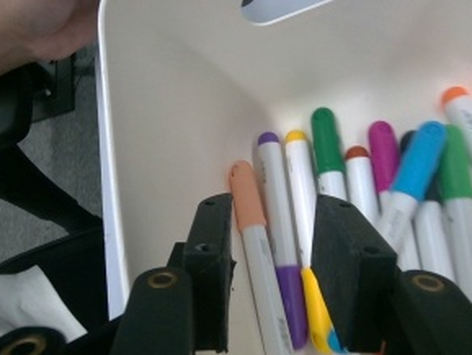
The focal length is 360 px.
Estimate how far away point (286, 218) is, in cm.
21.3
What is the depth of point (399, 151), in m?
0.207
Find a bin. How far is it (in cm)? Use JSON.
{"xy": [216, 79], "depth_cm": 19.1}
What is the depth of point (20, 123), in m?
0.285
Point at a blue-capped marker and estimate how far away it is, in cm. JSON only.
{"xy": [415, 172], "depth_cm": 18.5}
